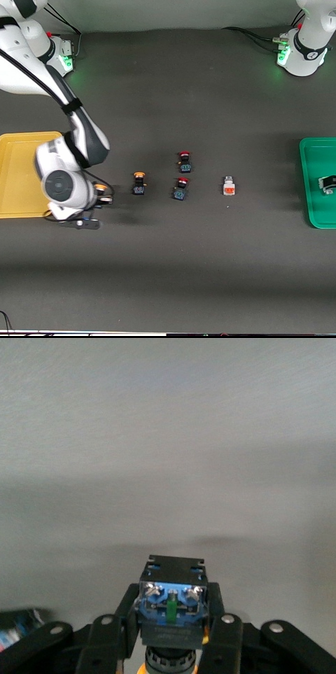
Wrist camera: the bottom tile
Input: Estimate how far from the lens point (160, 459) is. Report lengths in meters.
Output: 0.193 meters.
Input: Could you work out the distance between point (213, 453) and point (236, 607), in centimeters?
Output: Straight line: 13.3 centimeters.
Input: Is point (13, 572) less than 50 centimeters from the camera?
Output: Yes
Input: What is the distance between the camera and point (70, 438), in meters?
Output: Roughly 0.190 meters.
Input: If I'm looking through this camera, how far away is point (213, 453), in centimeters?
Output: 19.1 centimeters or so.
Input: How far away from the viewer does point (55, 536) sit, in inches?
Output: Somewhere near 8.3 inches.
